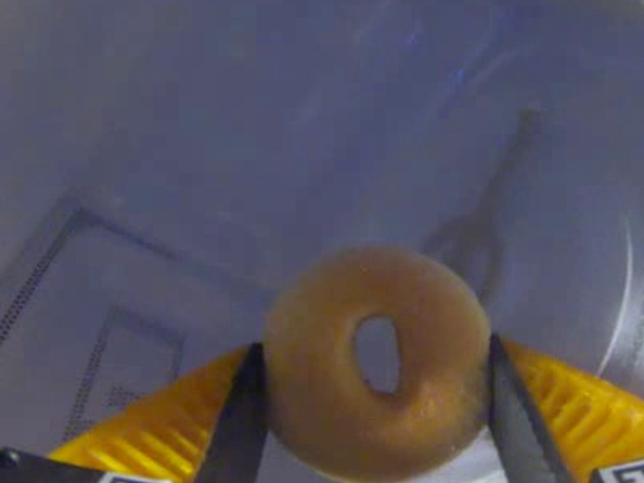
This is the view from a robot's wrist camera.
**Question:** Which is at a greater distance from the camera, the spot at pixel (136,436) or the spot at pixel (236,359)?
**Answer:** The spot at pixel (236,359).

**Question:** Depth-wise, the spot at pixel (410,407) or the spot at pixel (123,422): which comes first?
**Answer:** The spot at pixel (123,422).

**Question:** Say which is more distant from the camera: the spot at pixel (560,462) or the spot at pixel (336,467).
**Answer:** The spot at pixel (336,467).

**Question:** What depth does the camera see the spot at pixel (446,369) at?
**Answer:** Roughly 13.3 centimetres.

**Question:** Estimate the true distance between the spot at pixel (446,369) and the spot at pixel (136,436).
**Answer:** Roughly 8.0 centimetres.

